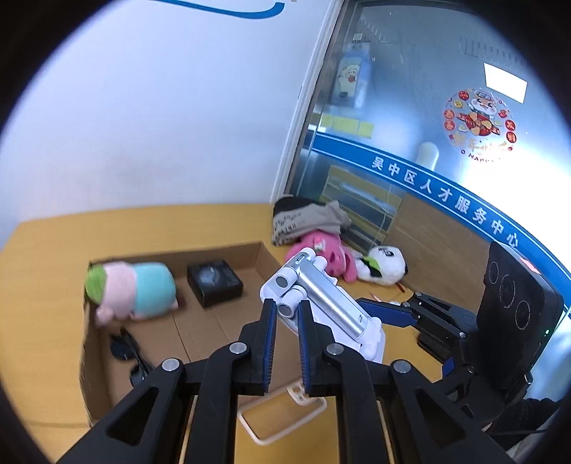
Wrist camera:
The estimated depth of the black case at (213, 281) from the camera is 44 centimeters.
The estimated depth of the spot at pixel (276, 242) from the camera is 76 centimeters.
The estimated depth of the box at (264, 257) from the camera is 55 centimeters.
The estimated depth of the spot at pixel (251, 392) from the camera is 6 centimeters.
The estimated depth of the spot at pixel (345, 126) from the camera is 86 centimeters.
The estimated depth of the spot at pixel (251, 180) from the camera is 98 centimeters.
